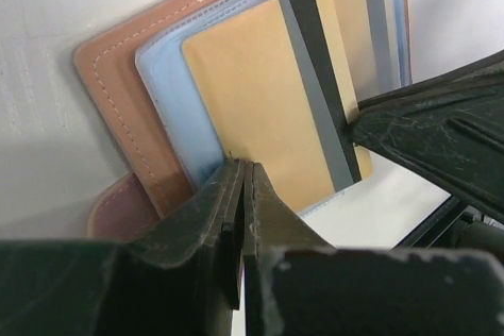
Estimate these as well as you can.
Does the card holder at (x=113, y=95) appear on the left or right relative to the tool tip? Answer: left
